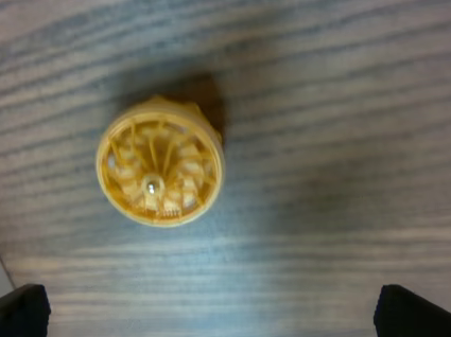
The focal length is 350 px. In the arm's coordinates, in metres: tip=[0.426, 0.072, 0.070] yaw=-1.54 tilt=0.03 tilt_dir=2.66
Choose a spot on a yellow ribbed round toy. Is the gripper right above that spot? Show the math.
Yellow ribbed round toy: at (159, 165)
Going straight down, the gripper lands at: (209, 209)
Error right in the picture ≈ -0.018 m
Error up in the picture ≈ 0.022 m
Picture right, in the arm's axes = (cos(yaw), sin(yaw)) = (cos(-1.54), sin(-1.54)) = (0.031, -1.000)
Picture up, in the arm's axes = (-sin(yaw), cos(yaw)) = (1.000, 0.031)
Move = error right × picture right + error up × picture up = -0.018 × (0.031, -1.000) + 0.022 × (1.000, 0.031) = (0.021, 0.019) m
New position = tip + move = (0.426, 0.072) + (0.021, 0.019) = (0.447, 0.091) m
Distance to move = √(0.021² + 0.019²) = 0.028 m
Lined up (within 0.02 m)? 0.028 ≥ 0.02, so no
